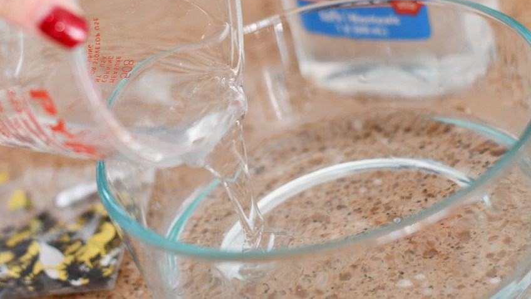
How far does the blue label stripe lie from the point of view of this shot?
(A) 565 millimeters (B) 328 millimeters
(A) 565 millimeters
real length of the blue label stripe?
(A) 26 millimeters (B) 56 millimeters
(B) 56 millimeters
